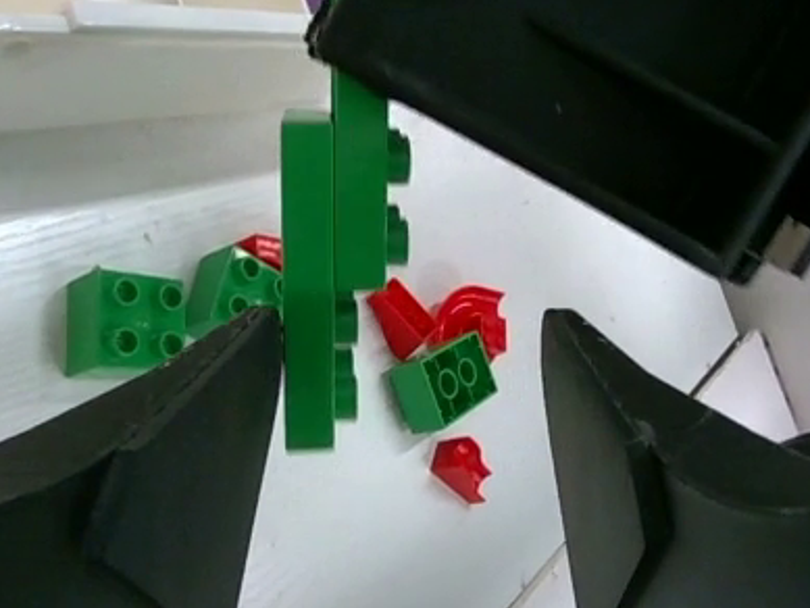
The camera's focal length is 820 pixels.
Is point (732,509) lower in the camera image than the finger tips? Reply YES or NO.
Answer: YES
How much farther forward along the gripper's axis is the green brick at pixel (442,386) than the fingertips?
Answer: About 10 cm
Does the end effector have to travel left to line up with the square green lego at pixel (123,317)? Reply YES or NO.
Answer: YES
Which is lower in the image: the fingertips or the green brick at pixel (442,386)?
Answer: The green brick at pixel (442,386)
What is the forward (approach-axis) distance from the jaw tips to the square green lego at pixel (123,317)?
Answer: About 6 cm
